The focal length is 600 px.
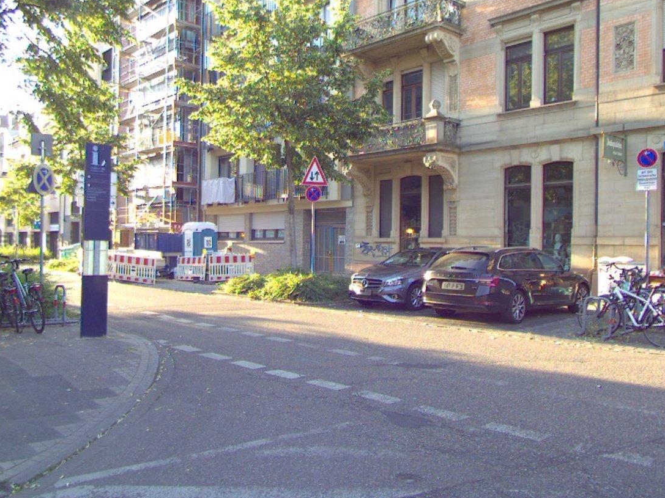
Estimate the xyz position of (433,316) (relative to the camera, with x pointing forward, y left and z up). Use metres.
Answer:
(12.71, -2.00, -1.32)

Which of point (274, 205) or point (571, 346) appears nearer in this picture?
point (571, 346)

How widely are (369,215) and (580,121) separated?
788cm

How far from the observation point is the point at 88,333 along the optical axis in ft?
28.4

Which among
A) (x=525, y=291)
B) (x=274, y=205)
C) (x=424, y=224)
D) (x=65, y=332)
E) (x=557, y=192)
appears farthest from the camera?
(x=274, y=205)

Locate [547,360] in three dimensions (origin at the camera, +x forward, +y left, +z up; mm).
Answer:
(8301, -2729, -1379)

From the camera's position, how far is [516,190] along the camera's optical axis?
889 inches

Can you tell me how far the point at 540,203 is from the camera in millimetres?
19967

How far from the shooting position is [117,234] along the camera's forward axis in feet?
125

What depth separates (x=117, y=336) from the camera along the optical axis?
8.32 meters

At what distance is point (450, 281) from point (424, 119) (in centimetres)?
876

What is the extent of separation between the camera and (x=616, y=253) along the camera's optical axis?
16657 mm

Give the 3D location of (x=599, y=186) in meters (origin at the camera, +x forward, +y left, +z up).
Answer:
(17.36, -7.07, 1.64)

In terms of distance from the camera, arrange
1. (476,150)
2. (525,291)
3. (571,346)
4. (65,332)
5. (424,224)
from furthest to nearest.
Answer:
(424,224) → (476,150) → (525,291) → (571,346) → (65,332)

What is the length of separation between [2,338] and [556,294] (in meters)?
11.3

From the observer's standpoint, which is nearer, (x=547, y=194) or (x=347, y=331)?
(x=347, y=331)

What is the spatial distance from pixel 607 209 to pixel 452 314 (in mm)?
6692

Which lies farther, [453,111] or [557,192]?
[557,192]

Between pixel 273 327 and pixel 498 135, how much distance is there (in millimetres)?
11944

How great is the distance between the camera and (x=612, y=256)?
54.9 feet

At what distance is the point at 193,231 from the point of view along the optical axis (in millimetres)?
24055

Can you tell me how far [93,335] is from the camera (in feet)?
27.5

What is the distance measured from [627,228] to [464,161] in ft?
17.4
